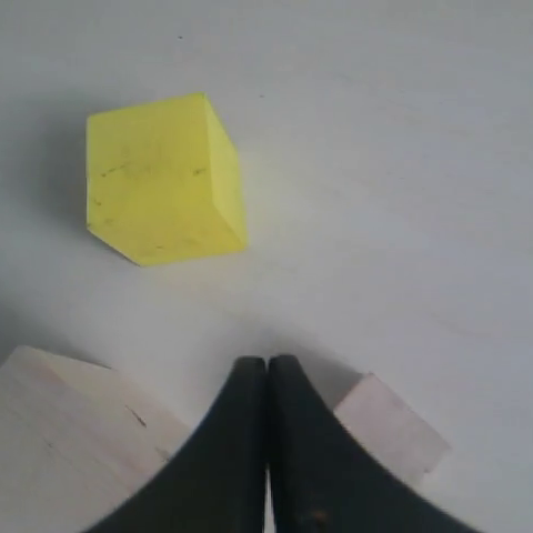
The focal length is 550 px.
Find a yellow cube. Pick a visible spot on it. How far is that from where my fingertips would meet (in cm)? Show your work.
Where the fingertips would meet: pixel (267, 398), depth ≈ 12.0 cm
Yellow cube: pixel (164, 194), depth ≈ 24.1 cm
Forward = object depth - fingertip depth = 24.1 - 12.0 = 12.1 cm
Right of the fingertips ≈ -4.4 cm
Down from the fingertips ≈ -5.6 cm
Distance = sqrt(forward^2 + right^2 + down^2) = sqrt(12.1^2 + (-4.4)^2 + (-5.6)^2) = 14.0 cm
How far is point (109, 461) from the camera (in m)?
0.194
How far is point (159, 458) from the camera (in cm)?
20.6
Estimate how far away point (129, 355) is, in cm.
28.4
